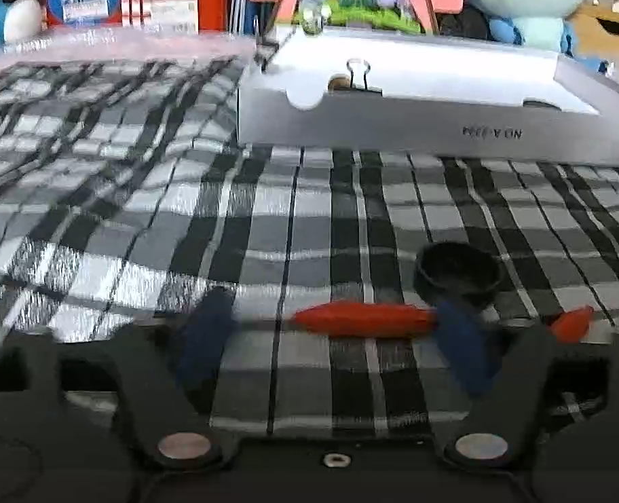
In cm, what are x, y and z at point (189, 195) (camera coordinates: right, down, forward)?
(-5.5, -2.4, 22.5)

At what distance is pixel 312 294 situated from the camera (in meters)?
0.18

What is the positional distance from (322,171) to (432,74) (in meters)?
0.23

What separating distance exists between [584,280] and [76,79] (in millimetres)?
397

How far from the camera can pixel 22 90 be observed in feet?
1.15

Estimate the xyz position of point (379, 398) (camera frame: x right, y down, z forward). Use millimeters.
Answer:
(20, 43, 142)

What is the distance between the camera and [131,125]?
293mm

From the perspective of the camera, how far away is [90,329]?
0.15 m

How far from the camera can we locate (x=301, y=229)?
0.694 feet

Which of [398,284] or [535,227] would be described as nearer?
[398,284]

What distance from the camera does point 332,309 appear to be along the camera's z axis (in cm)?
16.3

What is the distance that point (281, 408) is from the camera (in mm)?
138

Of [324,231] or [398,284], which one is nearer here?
[398,284]

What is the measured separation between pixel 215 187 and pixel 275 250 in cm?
5.0

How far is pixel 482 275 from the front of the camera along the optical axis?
18.5cm

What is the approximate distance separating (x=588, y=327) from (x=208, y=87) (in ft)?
0.93

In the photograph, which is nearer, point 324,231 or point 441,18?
point 324,231

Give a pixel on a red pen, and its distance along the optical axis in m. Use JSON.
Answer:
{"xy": [363, 320], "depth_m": 0.160}
